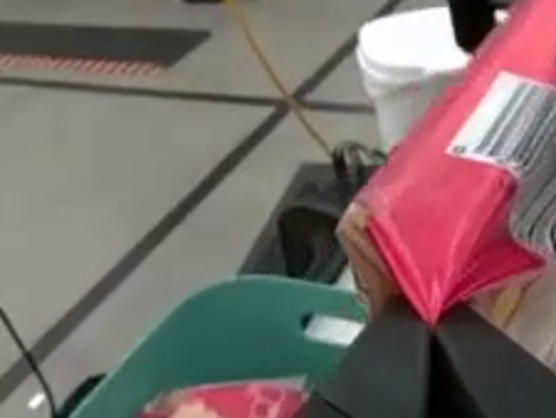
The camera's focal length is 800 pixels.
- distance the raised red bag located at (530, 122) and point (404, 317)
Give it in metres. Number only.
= 0.04
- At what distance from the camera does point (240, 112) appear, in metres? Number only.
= 2.86
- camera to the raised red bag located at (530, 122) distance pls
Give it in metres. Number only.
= 0.12
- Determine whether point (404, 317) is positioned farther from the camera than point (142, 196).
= no
